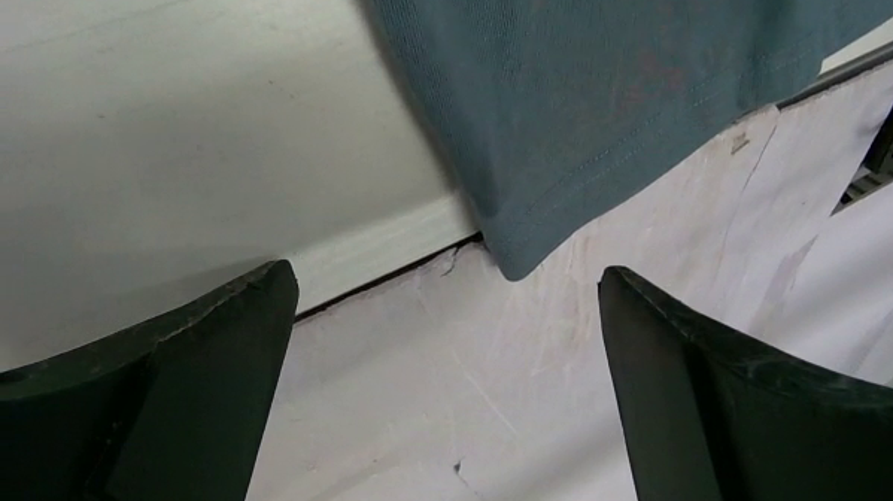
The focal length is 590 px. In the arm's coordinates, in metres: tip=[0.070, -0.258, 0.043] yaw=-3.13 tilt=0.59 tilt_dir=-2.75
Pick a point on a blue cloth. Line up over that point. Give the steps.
Blue cloth: at (588, 6)
Where the gripper would land: (397, 217)
Gap right in the picture ~ 0.058 m
Gap up in the picture ~ 0.051 m
Picture right, in the arm's axes = (cos(yaw), sin(yaw)) = (cos(-3.13), sin(-3.13)) = (-1.000, -0.012)
Picture up, in the arm's axes = (-sin(yaw), cos(yaw)) = (0.012, -1.000)
Move = gap right * picture right + gap up * picture up = 0.058 * (-1.000, -0.012) + 0.051 * (0.012, -1.000) = (-0.057, -0.052) m
New position = tip + move = (0.070, -0.258) + (-0.057, -0.052) = (0.013, -0.310) m
Distance to move = sqrt((-0.057)**2 + (-0.052)**2) = 0.077 m
Lined up to begin with (within 0.02 m)? 0.077 >= 0.02, so no
